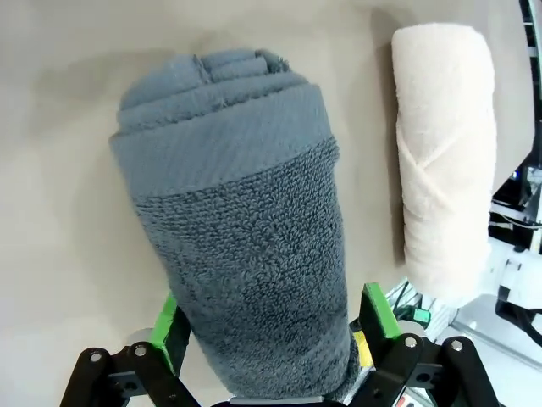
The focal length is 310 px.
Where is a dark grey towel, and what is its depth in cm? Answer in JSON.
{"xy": [245, 237], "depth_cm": 9.5}
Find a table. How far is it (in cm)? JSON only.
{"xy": [52, 169], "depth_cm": 11.5}
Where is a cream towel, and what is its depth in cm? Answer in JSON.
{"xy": [444, 152], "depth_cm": 18.0}
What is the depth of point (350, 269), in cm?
23.1
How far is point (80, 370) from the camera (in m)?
0.079
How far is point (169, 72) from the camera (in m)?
0.082
